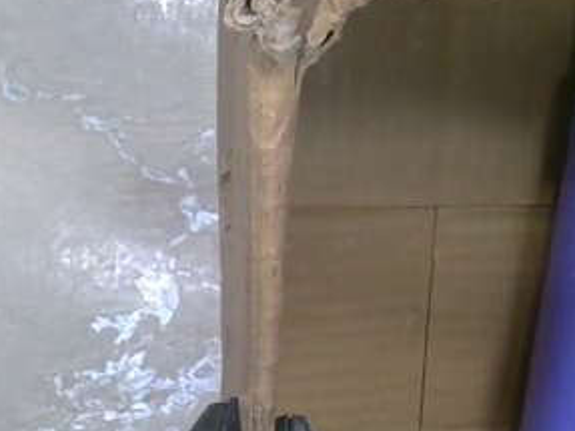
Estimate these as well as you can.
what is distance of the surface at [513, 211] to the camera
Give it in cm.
25.6 cm
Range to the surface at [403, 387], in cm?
26.6 cm
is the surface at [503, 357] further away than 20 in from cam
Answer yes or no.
no
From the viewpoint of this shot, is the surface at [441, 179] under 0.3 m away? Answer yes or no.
yes
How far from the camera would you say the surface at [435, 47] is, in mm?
238 mm
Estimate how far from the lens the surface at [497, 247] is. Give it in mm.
258 mm
